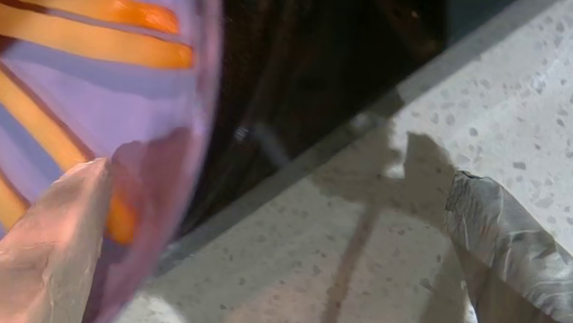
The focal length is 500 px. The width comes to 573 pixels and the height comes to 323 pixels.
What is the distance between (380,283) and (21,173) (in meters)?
0.13

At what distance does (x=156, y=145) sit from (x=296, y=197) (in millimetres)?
71

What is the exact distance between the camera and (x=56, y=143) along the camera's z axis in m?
0.14

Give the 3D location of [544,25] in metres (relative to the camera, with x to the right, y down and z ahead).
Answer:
(0.086, -0.045, 0.182)

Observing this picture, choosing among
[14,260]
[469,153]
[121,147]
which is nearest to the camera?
[14,260]

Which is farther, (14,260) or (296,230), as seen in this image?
(296,230)

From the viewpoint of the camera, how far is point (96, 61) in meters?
0.15

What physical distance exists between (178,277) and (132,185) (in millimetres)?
76

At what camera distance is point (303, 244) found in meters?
0.19

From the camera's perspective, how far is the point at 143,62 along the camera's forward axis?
142 mm

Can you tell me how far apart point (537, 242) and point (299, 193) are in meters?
0.10

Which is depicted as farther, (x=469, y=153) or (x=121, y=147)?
(x=469, y=153)

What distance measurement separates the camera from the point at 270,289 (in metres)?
0.19

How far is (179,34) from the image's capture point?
140mm

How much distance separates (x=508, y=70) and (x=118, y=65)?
0.13m

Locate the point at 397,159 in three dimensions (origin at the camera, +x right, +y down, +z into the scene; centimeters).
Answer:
(4.0, 0.0, 18.8)

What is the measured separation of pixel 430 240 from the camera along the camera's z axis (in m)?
0.18

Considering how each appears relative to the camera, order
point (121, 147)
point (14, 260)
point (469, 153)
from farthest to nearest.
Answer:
point (469, 153) > point (121, 147) > point (14, 260)

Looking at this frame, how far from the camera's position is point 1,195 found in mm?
146

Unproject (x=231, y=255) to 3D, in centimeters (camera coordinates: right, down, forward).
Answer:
(-2.2, 3.8, 19.7)

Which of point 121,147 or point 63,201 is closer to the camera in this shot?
point 63,201

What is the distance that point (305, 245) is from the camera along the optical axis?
0.626ft

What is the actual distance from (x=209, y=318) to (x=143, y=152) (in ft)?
0.28
